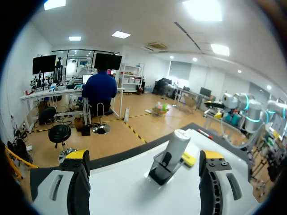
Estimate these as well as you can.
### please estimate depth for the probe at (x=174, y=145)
I'd say 8.2 inches.

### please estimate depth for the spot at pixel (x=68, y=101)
I'd say 93.4 inches.

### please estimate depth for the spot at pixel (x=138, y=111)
I'd say 112.2 inches.

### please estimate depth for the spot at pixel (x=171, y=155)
I'd say 8.5 inches.

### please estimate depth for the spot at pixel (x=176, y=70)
I'd say 204.8 inches.

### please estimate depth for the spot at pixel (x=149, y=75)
I'd say 207.3 inches.

